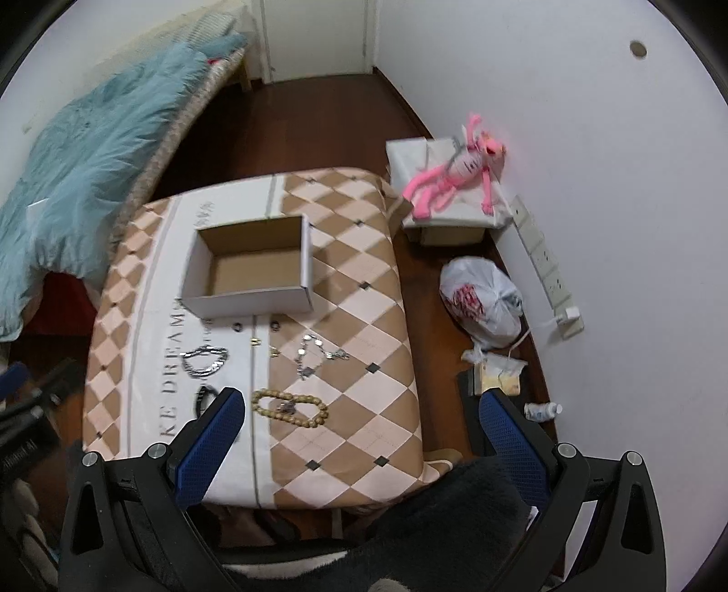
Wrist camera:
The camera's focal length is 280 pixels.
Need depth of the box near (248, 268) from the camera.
Looks like 41.3 cm.
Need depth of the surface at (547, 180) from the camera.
Looks like 56.8 cm.
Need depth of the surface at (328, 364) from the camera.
Looks like 35.8 cm.
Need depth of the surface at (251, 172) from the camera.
Looks like 116.4 cm.
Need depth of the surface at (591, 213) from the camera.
Looks like 45.3 cm.
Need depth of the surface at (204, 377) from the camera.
Looks like 34.1 cm.
